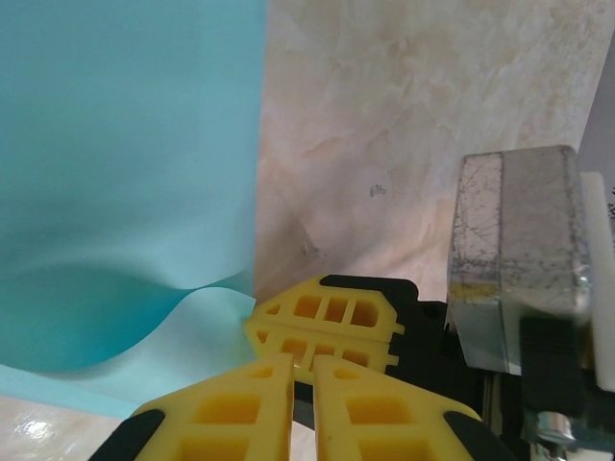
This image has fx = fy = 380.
Where along the depth axis is point 168,397, counting from the camera, in mm? Digits only.
68
Where along the depth axis is point 45,305, counting from the camera, in mm? Digits only.
105
Where along the depth axis is point 98,400, counting from the camera, in mm? Digits only.
124
Where along the depth axis is point 326,221, counting from the camera, in mm? Digits only.
179
